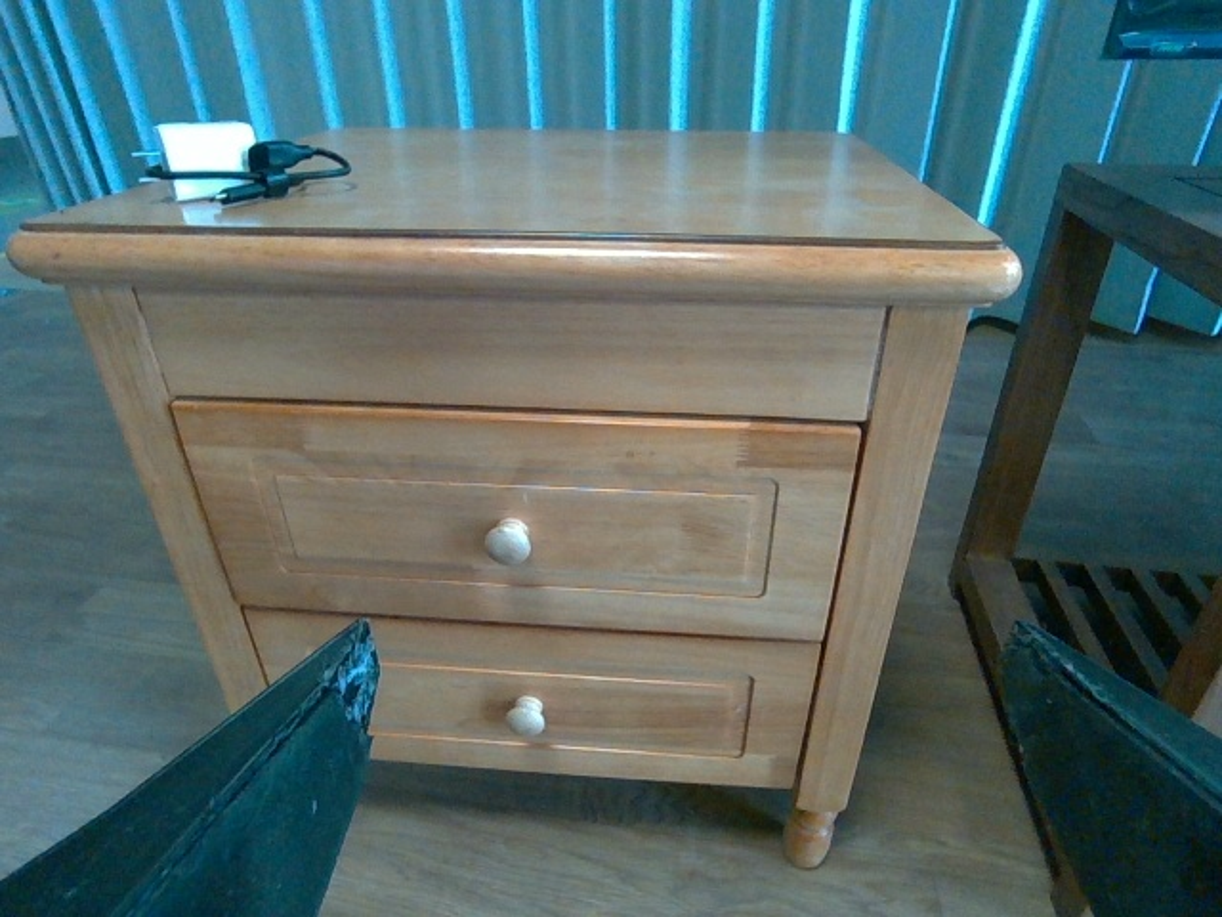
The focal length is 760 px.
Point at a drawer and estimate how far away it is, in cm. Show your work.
Location: (684, 526)
Edge pixels: (202, 504), (841, 533)
Size in the image = √((841 − 202)² + (533 − 504)²) = 640 px
Physical size ≈ 37.2 cm
Depth = focal length × physical size / size in the image = 760 × 37.2 / 640 = 44.2 cm
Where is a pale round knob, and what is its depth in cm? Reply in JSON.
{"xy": [506, 543], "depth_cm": 42.3}
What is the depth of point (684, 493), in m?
0.415
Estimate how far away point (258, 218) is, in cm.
37.3
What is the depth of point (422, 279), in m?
0.353
